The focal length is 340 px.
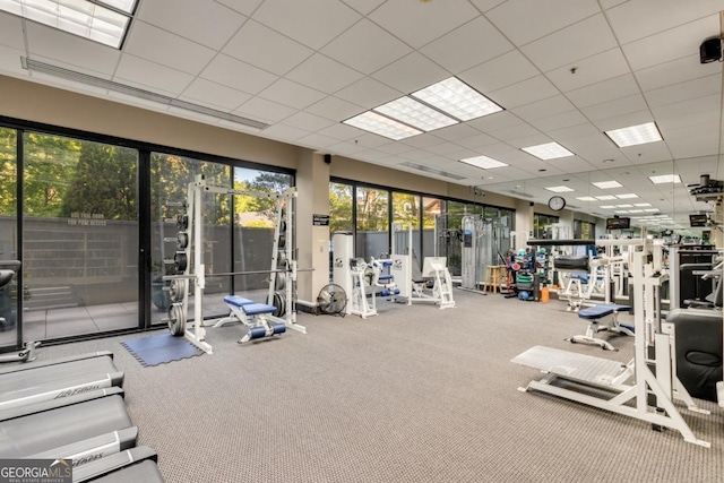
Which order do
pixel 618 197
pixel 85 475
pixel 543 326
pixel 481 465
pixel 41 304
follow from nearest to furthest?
pixel 85 475 < pixel 481 465 < pixel 41 304 < pixel 543 326 < pixel 618 197

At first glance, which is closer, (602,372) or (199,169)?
(602,372)

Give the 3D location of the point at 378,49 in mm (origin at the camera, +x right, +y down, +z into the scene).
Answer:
(143, -1676, 2996)

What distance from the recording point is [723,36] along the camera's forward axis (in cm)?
271

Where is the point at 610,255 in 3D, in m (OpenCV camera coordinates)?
(2.44, 0.13, 3.38)

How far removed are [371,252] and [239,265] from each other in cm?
342

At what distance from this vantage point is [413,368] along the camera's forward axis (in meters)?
3.62

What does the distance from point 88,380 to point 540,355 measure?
384cm

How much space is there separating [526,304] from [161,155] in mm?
7416

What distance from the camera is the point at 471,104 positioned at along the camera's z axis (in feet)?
13.9

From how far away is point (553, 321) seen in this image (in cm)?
579

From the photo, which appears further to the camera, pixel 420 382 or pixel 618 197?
pixel 618 197

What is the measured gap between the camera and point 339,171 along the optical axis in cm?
715

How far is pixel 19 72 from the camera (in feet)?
11.5

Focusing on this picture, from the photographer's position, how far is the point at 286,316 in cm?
531

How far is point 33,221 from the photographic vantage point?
4.23 m

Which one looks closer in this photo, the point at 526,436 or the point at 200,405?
the point at 526,436

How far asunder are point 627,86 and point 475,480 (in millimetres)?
4017

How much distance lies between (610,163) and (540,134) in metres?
2.81

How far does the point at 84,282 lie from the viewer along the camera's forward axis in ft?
15.2

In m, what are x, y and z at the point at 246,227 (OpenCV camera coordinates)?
(-2.08, -0.24, 6.16)

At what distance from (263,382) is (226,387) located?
0.32m

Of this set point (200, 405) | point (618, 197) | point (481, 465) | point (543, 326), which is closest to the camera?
point (481, 465)
